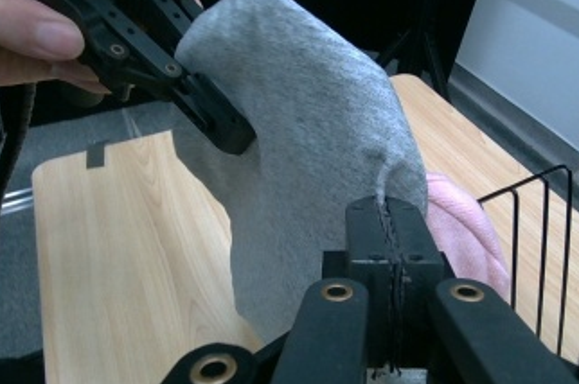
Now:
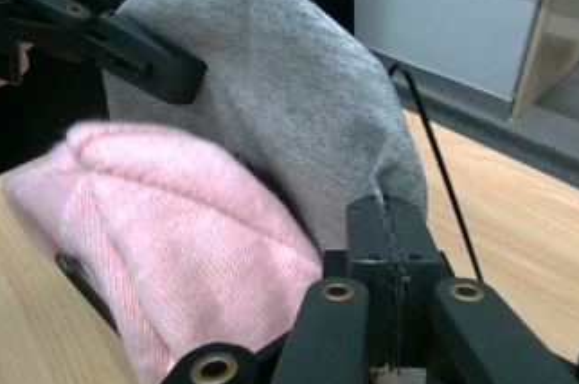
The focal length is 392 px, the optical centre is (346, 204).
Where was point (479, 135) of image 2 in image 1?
[546, 179]
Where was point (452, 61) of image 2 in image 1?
[541, 103]
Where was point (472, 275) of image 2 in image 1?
[544, 304]
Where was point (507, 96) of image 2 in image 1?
out of view
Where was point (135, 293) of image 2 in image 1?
hidden
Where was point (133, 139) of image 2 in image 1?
[443, 186]
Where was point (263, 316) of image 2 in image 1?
hidden
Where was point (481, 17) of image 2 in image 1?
out of view
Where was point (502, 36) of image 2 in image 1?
out of view
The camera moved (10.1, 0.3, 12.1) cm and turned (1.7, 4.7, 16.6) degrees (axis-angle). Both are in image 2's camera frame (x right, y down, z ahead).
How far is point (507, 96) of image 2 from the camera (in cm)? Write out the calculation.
Same point in image 1: out of view, so can't triangulate
Depth ≈ 137.0 cm
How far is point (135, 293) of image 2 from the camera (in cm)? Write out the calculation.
Same point in image 1: hidden, so can't triangulate
Depth ≈ 11.7 cm
